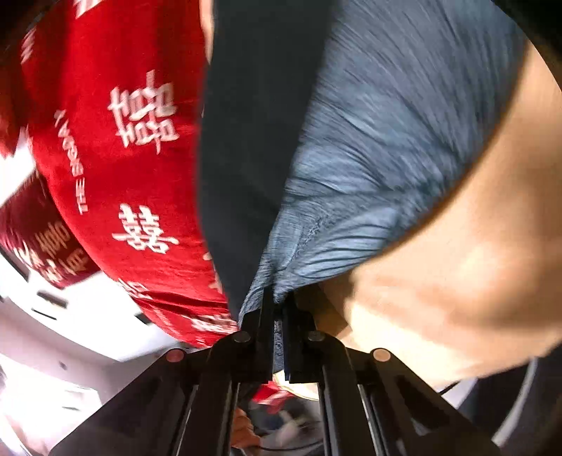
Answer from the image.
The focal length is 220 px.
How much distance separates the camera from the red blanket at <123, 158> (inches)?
14.5 in

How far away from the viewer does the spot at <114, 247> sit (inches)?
21.6 in

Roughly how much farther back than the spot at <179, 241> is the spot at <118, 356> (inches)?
38.6 in

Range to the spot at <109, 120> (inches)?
11.2 in

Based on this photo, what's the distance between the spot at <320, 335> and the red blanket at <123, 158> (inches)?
20.0 in

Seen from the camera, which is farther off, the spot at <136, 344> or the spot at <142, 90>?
the spot at <136, 344>

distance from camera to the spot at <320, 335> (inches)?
3.2 in

